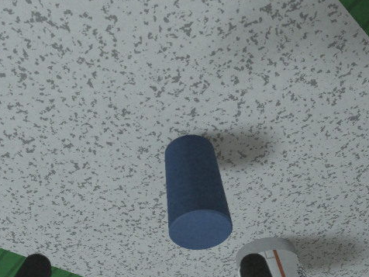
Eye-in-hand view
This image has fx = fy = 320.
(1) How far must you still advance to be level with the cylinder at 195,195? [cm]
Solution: 9.4
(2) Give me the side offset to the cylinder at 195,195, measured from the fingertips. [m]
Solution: right 0.024
